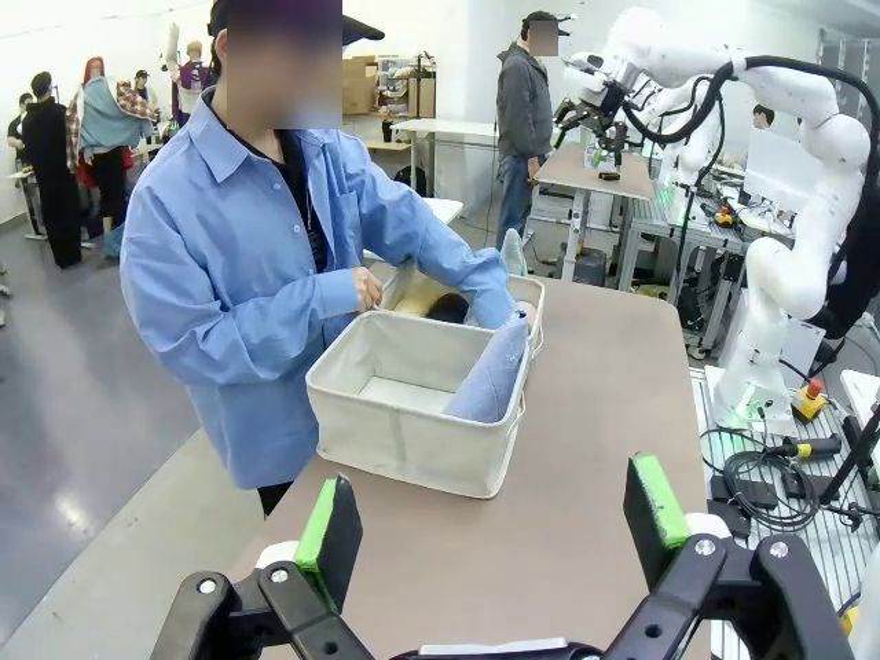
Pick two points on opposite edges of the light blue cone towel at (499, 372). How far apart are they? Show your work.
Actual size ≈ 6.1 cm
Opposite edges: (479, 359), (514, 382)
Size in the image = √((514 - 479)² + (382 - 359)²) = 42 px
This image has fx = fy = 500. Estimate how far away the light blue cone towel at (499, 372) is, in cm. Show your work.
Depth = focal length × actual size / size in the image = 500 × 6.1 / 42 = 72.6 cm
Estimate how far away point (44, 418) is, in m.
1.938
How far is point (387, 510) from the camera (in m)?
0.646
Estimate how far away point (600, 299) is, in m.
1.185
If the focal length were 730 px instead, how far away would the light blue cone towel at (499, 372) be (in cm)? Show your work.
Depth = focal length × actual size / size in the image = 730 × 6.1 / 42 = 106.0 cm
